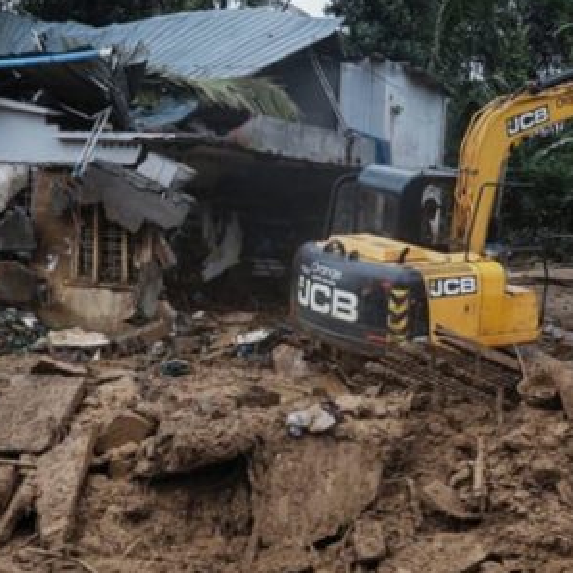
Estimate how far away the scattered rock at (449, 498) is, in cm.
728.5
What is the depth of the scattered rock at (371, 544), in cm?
703.1
